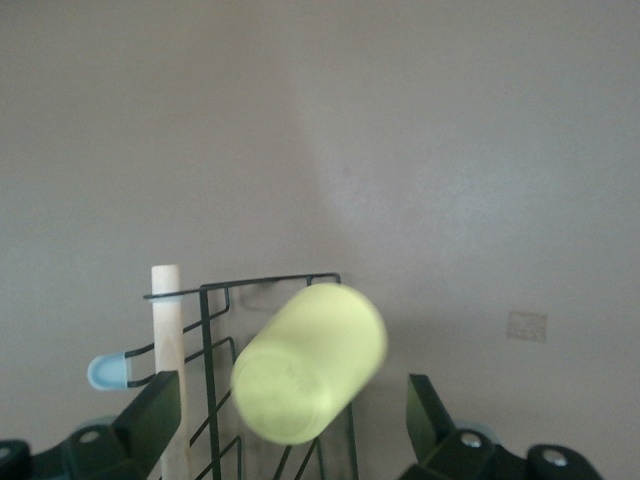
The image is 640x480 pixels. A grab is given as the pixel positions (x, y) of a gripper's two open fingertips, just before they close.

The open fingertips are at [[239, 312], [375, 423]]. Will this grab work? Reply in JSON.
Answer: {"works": true}

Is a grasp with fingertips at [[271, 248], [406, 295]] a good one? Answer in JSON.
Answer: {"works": false, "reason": "misses"}

